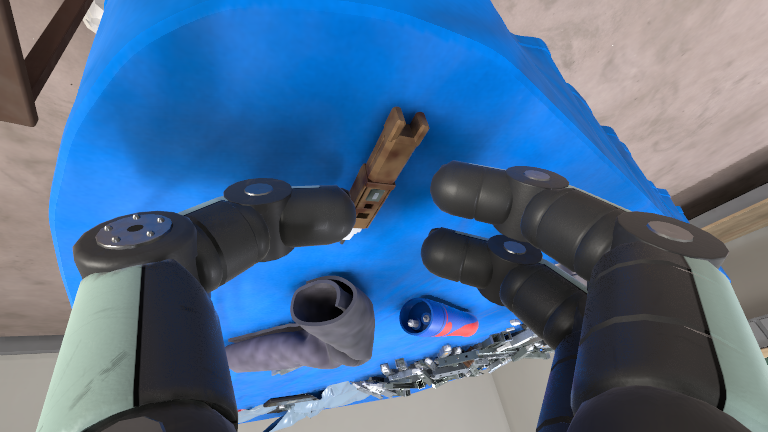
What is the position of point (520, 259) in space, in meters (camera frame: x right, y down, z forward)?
(0.051, 0.016, 0.124)

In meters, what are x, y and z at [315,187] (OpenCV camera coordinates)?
(-0.027, -0.011, 0.129)

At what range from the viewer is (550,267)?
0.393 ft

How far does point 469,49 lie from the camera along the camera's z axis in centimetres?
11.8

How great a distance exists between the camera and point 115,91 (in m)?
0.107

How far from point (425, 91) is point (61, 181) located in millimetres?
149

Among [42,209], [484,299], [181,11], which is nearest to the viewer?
[181,11]

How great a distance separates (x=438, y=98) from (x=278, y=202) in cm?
7.4

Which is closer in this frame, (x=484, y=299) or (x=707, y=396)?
(x=707, y=396)

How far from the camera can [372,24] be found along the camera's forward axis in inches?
4.11

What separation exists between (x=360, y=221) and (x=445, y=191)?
6.7 cm

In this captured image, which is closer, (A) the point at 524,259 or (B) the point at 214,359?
(B) the point at 214,359

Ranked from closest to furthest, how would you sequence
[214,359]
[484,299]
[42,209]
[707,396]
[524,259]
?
1. [707,396]
2. [214,359]
3. [524,259]
4. [484,299]
5. [42,209]

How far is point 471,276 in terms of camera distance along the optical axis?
131 mm

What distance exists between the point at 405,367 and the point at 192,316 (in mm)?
638

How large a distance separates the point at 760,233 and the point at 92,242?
3186 mm

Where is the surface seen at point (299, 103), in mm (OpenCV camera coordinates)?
(-31, -42, 123)

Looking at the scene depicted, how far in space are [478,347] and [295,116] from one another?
623 millimetres

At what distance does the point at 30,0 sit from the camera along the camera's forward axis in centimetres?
66.7

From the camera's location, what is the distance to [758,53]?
1.166m

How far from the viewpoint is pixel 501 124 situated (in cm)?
15.2

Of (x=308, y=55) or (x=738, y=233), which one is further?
(x=738, y=233)

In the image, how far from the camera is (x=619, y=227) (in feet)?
0.282
